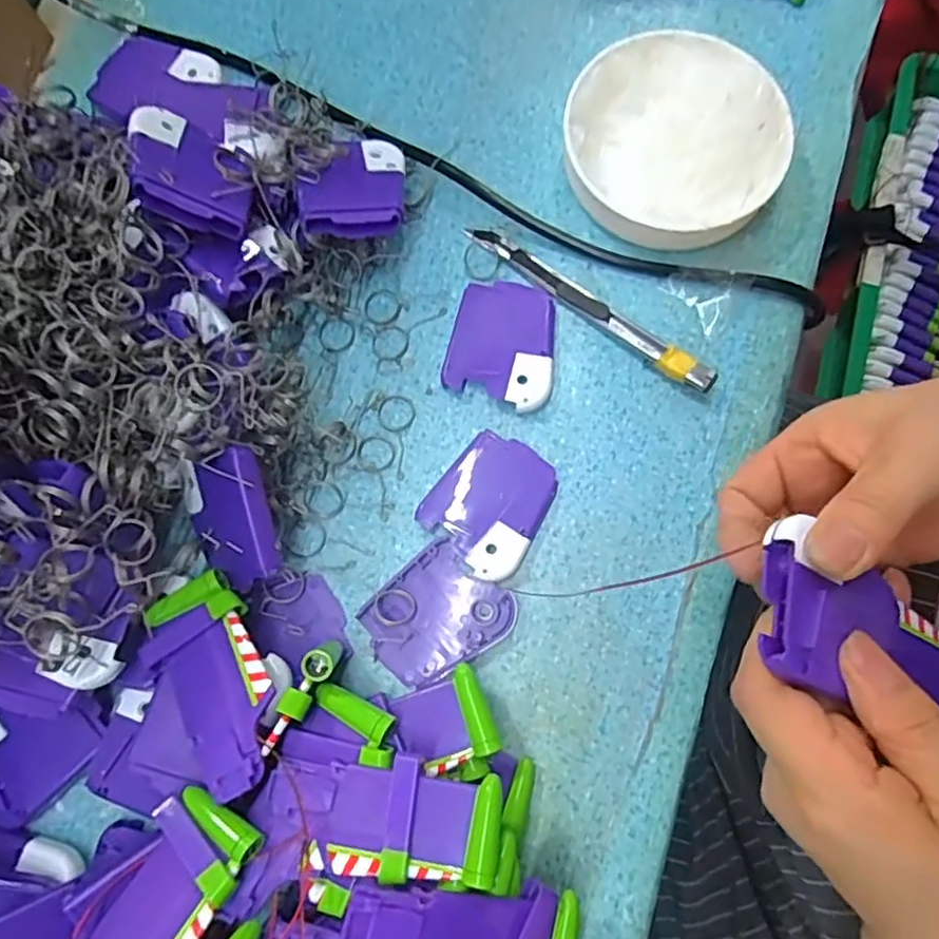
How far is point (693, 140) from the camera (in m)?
0.318
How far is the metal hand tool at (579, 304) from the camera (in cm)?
32.5
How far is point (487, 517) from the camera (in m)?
0.308
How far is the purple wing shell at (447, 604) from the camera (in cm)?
30.6
